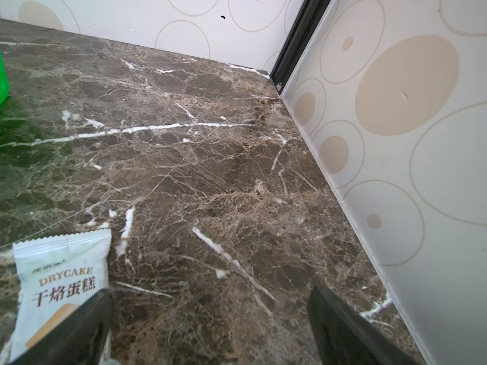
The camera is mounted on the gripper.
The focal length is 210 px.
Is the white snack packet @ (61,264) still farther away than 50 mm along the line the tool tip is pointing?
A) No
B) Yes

A) No

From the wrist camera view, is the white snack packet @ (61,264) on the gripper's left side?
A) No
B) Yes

B) Yes

